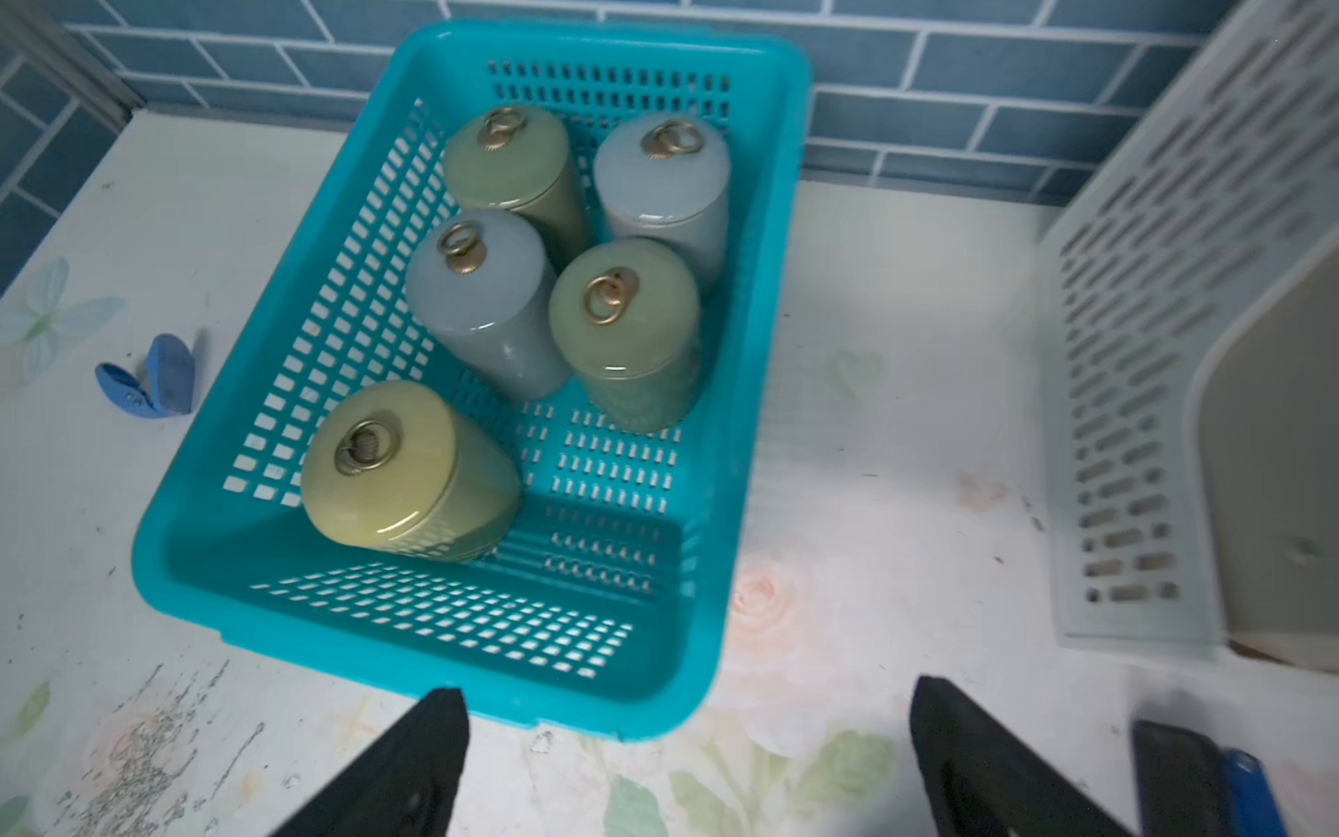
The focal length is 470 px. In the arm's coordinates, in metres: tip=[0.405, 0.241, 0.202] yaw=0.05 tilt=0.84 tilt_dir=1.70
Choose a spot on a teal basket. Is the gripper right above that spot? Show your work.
Teal basket: pixel (574, 629)
Where the gripper would land: (696, 667)
Gap right in the image: about -0.067 m
Gap up in the image: about 0.012 m
Image right, in the arm's axes = (cos(yaw), sin(yaw)) = (cos(0.05), sin(0.05)) = (0.999, 0.050)
Image up, in the arm's axes = (-sin(yaw), cos(yaw)) = (-0.050, 0.999)
Move = gap right * image right + gap up * image up = -0.067 * (0.999, 0.050) + 0.012 * (-0.050, 0.999) = (-0.068, 0.009) m
New position = tip + move = (0.405, 0.241) + (-0.068, 0.009) = (0.337, 0.250) m
Length of the move = sqrt((-0.068)^2 + 0.009^2) = 0.069 m
Lined up (within 0.02 m)? 0.069 >= 0.02, so no
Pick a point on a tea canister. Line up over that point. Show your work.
Tea canister: pixel (411, 486)
Where the gripper would land: (696, 667)
Gap right in the image: about -0.135 m
Gap up in the image: about 0.070 m
Image right, in the arm's axes = (cos(yaw), sin(yaw)) = (cos(0.05), sin(0.05)) = (0.999, 0.050)
Image up, in the arm's axes = (-sin(yaw), cos(yaw)) = (-0.050, 0.999)
Move = gap right * image right + gap up * image up = -0.135 * (0.999, 0.050) + 0.070 * (-0.050, 0.999) = (-0.138, 0.063) m
New position = tip + move = (0.405, 0.241) + (-0.138, 0.063) = (0.267, 0.304) m
Length of the move = sqrt((-0.138)^2 + 0.063^2) = 0.152 m
Lined up to begin with (within 0.02 m)? 0.152 >= 0.02, so no
